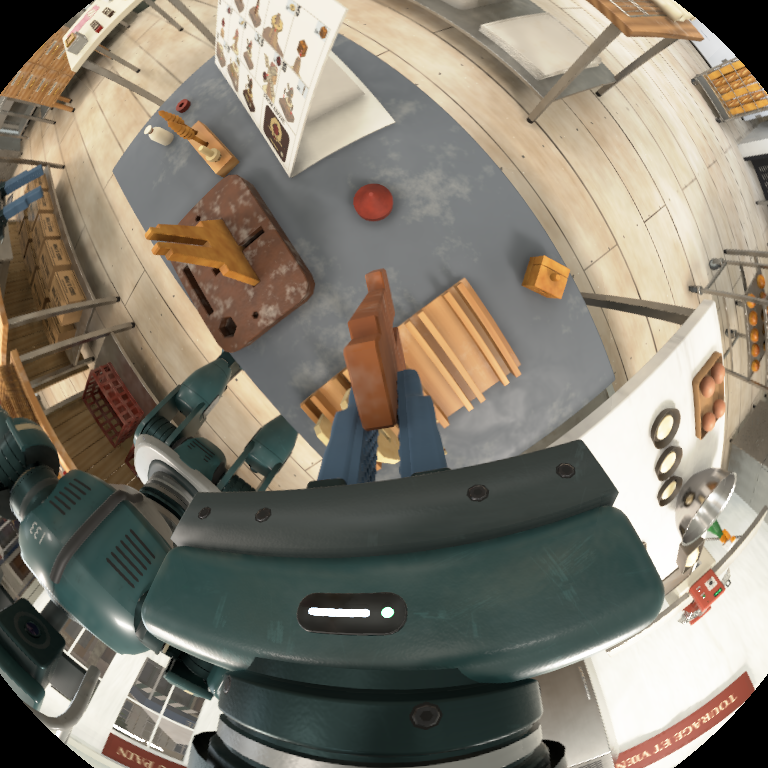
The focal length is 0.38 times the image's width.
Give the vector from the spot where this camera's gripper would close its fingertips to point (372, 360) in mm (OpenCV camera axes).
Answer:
(-6, -11, -58)

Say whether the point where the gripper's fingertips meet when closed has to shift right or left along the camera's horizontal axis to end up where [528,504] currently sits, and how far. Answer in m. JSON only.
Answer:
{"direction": "right", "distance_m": 0.027}

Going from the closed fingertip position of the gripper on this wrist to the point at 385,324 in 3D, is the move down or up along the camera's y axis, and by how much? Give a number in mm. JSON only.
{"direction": "up", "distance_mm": 32}

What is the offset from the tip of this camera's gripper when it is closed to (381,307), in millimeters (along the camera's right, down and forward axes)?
(-3, -39, -19)

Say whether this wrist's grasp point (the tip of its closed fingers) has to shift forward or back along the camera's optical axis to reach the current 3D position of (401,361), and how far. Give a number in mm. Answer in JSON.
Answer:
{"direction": "forward", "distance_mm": 76}

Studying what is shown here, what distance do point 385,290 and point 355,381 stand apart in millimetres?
117

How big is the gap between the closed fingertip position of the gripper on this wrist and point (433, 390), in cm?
32.1

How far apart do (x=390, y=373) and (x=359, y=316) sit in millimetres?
26

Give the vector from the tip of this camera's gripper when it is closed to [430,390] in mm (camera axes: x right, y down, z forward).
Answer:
(73, 7, 312)

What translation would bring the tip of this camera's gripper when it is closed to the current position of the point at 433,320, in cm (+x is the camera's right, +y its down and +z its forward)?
(7.3, -9.9, 27.5)

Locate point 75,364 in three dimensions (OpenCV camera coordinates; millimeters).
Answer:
(-2212, -140, 1227)

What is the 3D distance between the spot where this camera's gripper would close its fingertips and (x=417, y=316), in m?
0.298

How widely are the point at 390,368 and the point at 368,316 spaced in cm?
2.5

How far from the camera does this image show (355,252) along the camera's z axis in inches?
16.03

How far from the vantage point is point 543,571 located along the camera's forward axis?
36 millimetres

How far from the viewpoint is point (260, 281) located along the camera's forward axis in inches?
15.28

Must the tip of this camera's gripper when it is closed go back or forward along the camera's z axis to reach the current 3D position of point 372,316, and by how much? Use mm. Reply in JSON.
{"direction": "back", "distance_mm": 45}

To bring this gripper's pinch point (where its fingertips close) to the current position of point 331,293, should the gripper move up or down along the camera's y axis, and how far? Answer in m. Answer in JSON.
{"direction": "up", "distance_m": 0.143}

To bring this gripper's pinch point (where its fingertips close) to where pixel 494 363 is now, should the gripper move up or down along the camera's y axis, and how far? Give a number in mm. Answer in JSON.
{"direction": "up", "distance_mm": 34}

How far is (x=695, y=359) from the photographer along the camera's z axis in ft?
1.234
